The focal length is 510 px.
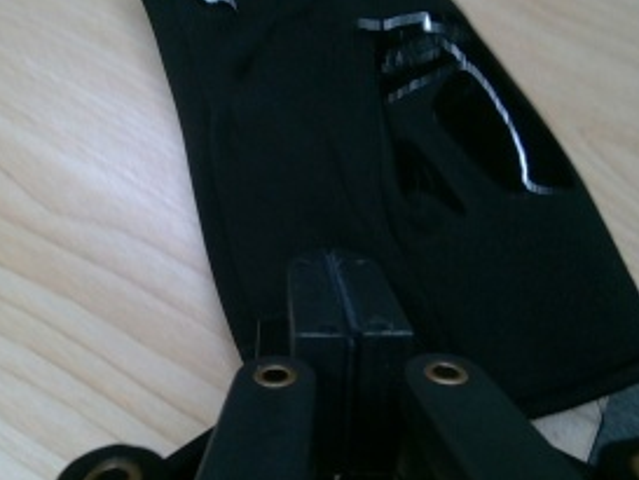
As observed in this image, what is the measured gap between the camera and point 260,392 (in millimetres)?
64

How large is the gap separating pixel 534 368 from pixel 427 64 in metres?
0.101

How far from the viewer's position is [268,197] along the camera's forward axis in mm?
131

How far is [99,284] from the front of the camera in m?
0.127

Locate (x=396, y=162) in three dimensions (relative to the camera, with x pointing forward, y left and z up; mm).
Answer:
(144, -21, 21)

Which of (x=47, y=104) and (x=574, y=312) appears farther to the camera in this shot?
(x=47, y=104)

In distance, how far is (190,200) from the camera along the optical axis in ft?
0.457

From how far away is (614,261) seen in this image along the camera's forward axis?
130 mm

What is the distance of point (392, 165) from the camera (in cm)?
14.2

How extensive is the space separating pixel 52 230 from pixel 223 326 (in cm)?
5.5

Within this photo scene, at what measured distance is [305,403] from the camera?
0.063m

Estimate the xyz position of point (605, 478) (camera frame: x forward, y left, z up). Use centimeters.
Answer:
(5.6, -3.1, -2.6)

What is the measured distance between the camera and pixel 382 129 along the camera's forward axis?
150 millimetres

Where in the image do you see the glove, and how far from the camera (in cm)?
(352, 125), 14.9 cm

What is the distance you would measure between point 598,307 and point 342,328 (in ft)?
0.233

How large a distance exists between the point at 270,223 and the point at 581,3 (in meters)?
0.158

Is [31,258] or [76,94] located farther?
[76,94]
